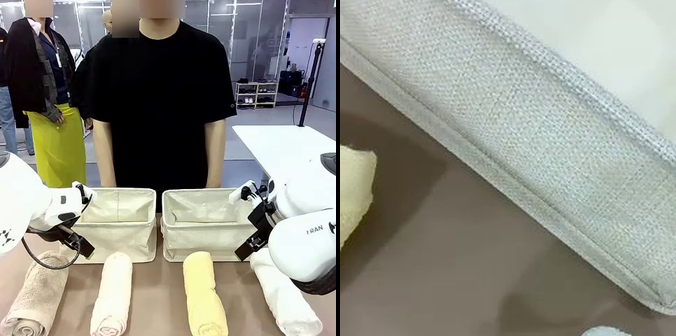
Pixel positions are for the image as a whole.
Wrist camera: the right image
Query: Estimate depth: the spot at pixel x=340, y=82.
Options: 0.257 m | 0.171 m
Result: 0.257 m
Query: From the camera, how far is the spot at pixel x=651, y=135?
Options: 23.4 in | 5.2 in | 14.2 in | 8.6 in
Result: 5.2 in
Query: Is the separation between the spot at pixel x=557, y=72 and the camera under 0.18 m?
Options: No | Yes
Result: Yes
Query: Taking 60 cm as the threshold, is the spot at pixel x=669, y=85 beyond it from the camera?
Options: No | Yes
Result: No
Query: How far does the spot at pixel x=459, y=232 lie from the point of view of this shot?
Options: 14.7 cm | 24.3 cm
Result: 24.3 cm
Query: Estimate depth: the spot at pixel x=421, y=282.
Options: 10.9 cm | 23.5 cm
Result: 23.5 cm
